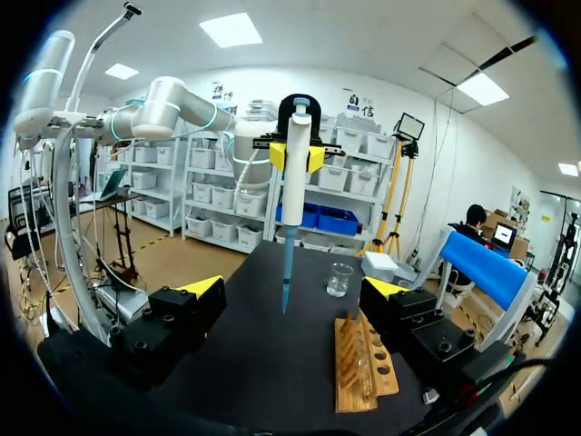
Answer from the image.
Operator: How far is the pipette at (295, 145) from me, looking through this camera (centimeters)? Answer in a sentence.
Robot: The distance from the camera to the pipette at (295, 145) is 19 centimeters.
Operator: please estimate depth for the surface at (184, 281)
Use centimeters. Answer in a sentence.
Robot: The estimated depth of the surface at (184, 281) from the camera is 147 centimeters.
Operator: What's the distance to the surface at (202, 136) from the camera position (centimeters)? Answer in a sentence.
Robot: The surface at (202, 136) is at a depth of 198 centimeters.
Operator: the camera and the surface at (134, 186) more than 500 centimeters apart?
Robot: no
